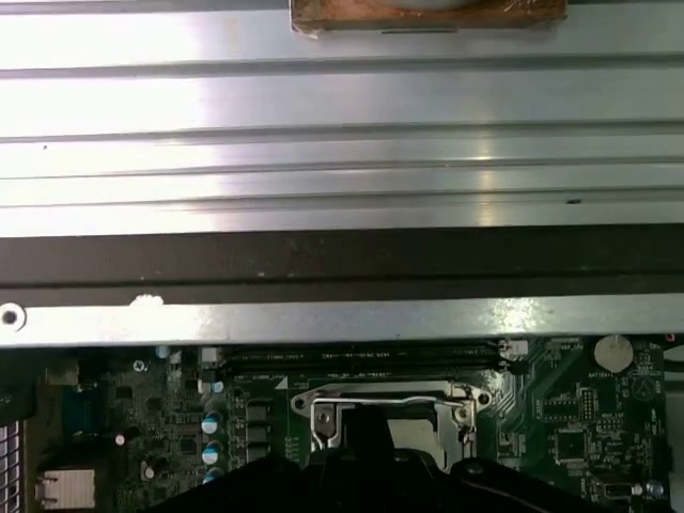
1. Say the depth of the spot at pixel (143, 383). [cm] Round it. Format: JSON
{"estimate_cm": 22}
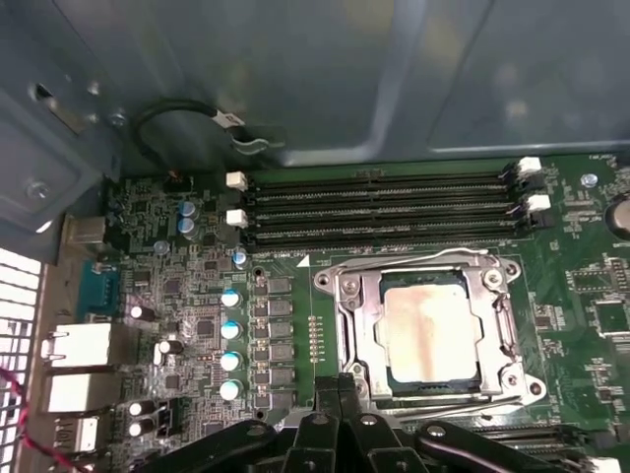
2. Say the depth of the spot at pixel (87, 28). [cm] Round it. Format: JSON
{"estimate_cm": 12}
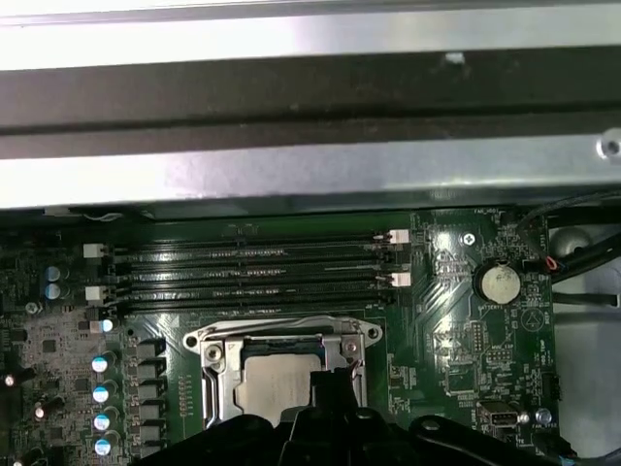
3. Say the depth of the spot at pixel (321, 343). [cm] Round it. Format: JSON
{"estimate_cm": 19}
